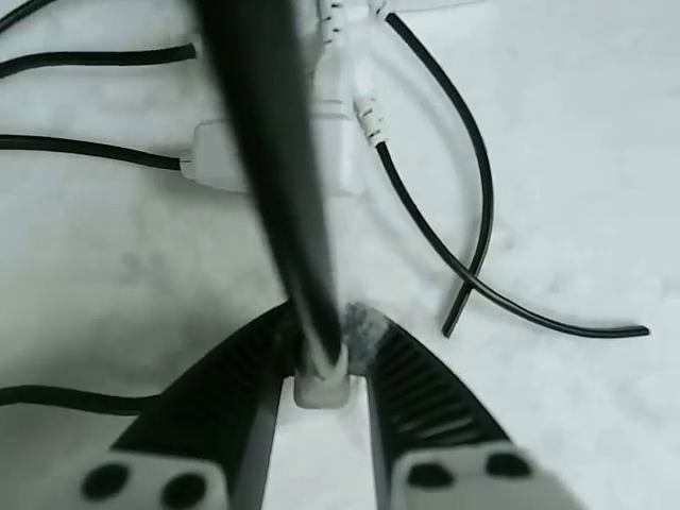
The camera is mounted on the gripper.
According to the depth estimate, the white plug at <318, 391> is 12 centimeters from the camera.
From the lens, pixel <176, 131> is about 16 centimeters away.
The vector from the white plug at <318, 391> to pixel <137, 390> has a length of 6 centimeters.
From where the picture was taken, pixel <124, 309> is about 15 centimeters away.
